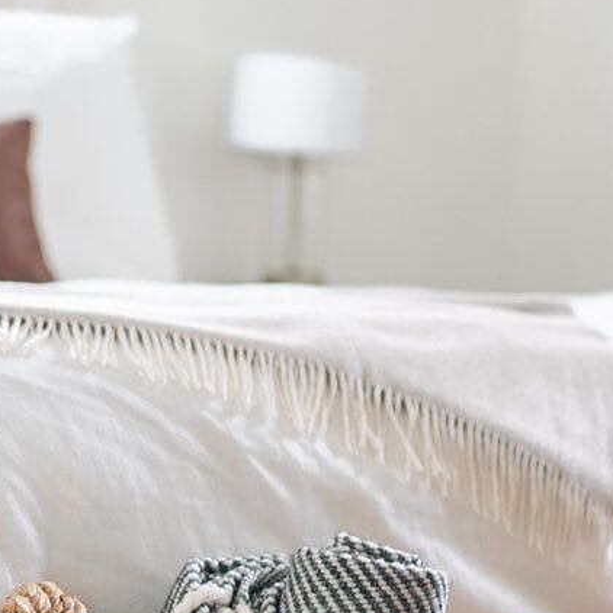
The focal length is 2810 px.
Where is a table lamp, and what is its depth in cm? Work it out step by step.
Pixel: (295, 128)
Opposite edges: (295, 57), (295, 281)
Apparent span = 281 - 57 = 224 px
Real span ≈ 39.0 cm
Distance from the camera = focal length · real span / apparent span = 2810 · 39.0 / 224 = 489.2 cm
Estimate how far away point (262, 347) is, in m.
2.57
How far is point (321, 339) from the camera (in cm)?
260.8
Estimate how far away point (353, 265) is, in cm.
554.2
